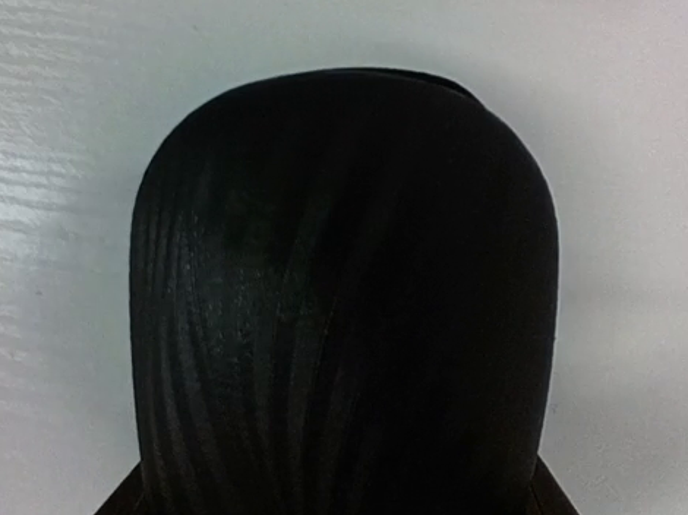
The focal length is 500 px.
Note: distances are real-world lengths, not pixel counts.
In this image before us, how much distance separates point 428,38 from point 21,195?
9.1 cm

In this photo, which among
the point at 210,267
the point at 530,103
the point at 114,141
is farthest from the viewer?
the point at 530,103

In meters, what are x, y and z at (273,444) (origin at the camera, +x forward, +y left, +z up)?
(0.061, 0.009, -0.024)

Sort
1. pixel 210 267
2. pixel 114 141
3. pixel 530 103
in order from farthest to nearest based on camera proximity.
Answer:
pixel 530 103 > pixel 114 141 > pixel 210 267

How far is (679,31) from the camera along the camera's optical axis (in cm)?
12.8

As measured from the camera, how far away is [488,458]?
6.6 centimetres

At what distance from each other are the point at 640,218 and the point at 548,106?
4.8 cm

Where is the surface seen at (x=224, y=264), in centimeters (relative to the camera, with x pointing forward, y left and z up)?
(6.1, 1.5, -0.1)

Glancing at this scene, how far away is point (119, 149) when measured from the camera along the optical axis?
0.09 meters

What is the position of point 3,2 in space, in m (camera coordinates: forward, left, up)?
(0.074, 0.067, 0.050)

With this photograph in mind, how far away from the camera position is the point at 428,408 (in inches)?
2.48

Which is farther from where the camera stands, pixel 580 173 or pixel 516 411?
pixel 580 173

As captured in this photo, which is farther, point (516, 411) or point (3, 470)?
point (3, 470)

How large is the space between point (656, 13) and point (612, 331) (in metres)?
0.10

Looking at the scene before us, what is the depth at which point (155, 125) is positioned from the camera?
0.290 feet

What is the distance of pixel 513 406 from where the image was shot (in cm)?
6.7

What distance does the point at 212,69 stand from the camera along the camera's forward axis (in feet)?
0.29

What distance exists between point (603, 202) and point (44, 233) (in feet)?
0.44

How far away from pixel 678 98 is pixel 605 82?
0.121 feet

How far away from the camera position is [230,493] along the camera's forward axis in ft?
0.20

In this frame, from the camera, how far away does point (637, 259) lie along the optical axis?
0.13 meters

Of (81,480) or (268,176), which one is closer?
(268,176)

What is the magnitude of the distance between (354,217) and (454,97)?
2.3 centimetres
